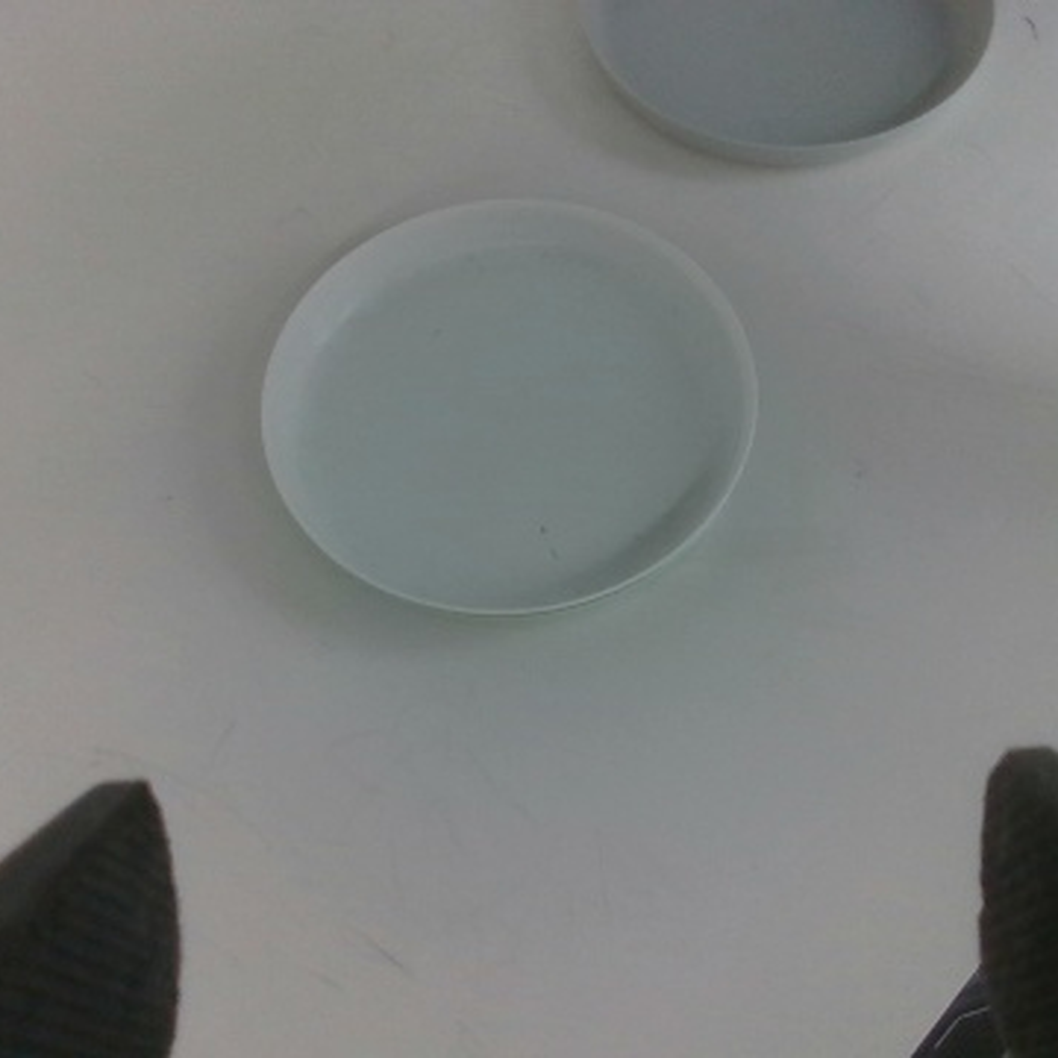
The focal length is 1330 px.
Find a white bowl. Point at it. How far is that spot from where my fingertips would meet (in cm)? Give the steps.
Where the fingertips would meet: at (587, 876), depth ≈ 11.9 cm
White bowl: at (506, 383), depth ≈ 53.9 cm
Ahead = object depth - fingertip depth = 53.9 - 11.9 = 42.0 cm
Right of the fingertips ≈ -1.8 cm
Down from the fingertips ≈ -9.0 cm
Straight-line distance = √(ahead² + right² + down²) = √(42.0² + (-1.8)² + (-9.0)²) = 43.0 cm
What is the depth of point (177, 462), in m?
0.528
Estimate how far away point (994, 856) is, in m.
0.116
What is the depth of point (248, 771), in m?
0.464
